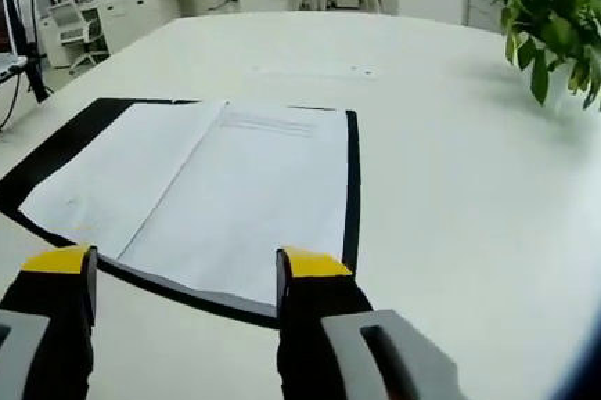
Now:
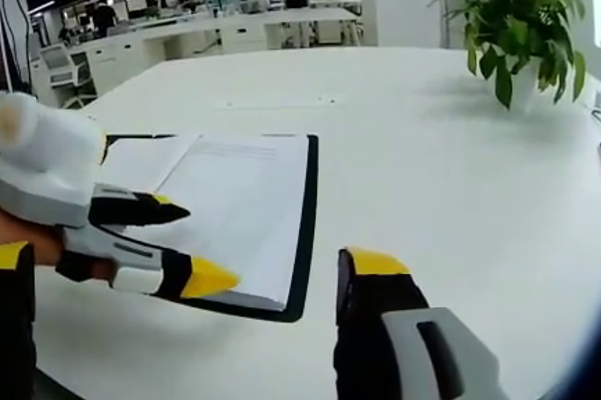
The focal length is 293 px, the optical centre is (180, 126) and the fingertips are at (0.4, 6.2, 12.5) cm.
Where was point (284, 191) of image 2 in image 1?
[326, 173]
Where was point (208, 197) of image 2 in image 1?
[243, 178]
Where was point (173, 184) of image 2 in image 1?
[203, 159]
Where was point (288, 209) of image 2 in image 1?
[332, 193]
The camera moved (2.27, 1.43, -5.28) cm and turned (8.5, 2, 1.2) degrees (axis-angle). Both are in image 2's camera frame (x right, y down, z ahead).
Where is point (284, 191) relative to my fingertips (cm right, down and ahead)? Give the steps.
Match in image 1: (326, 173)
Lens distortion: too large to triangulate
Estimated depth ≈ 32.3 cm
Right of the camera ≈ 12.3 cm
Down from the camera ≈ 7.7 cm
Offset = (right, down, depth) - fingertips = (12.3, 7.7, 32.3) - (0.4, 6.2, 12.5) = (11.9, 1.5, 19.8) cm
If I closed now, would that point be between the fingertips? no
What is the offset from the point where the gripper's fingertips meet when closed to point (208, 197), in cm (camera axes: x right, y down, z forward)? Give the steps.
Match in image 1: (243, 178)
Lens distortion: small
Corrected for the turn = (243, 178) rotated by (-8.5, -2, -1.2) degrees = (236, 223)
Shift in x = 236 - 208 = 28 px
Pixels from centre = 236 - 180 = 56 px
Depth = (focal length × move right - pixels from centre × move ahead) / shift = (293 × 2.27 - 56 × (-5.28)) / 28 = (665.11 - (-295.68)) / 28 = 960.79 / 28 = 34.3 cm
Right of the camera ≈ 3.4 cm
Down from the camera ≈ 8.5 cm
Offset = (right, down, depth) - fingertips = (3.4, 8.5, 34.3) - (0.4, 6.2, 12.5) = (3.0, 2.3, 21.8) cm
If I closed now, would that point be between the fingertips? no
